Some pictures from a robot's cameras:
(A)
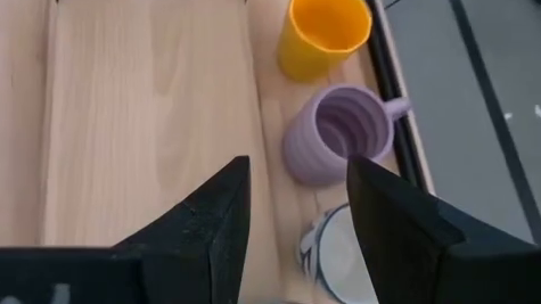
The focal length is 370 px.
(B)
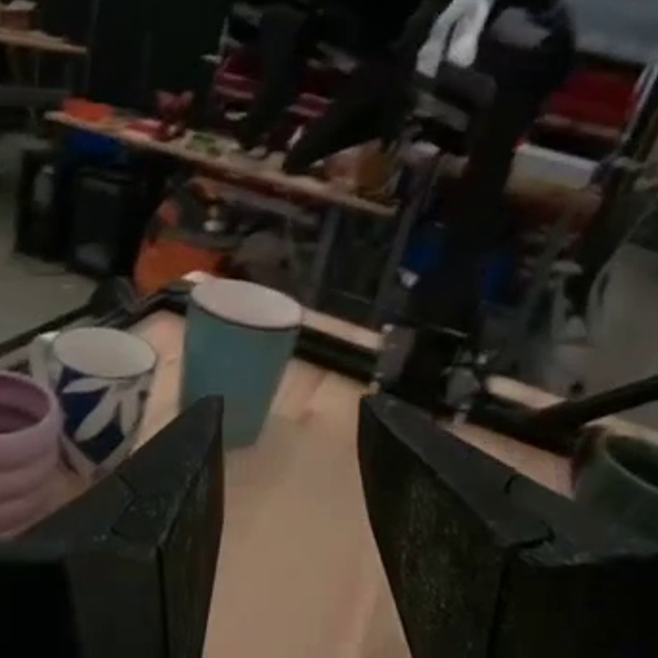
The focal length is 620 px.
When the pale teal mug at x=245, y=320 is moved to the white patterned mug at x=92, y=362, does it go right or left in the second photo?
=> left
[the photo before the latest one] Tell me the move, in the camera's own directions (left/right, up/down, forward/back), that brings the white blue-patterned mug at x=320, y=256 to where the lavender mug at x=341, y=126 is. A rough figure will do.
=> 3 cm to the right; 10 cm up; 9 cm forward
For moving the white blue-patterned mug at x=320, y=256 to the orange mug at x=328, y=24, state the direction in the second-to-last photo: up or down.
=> up
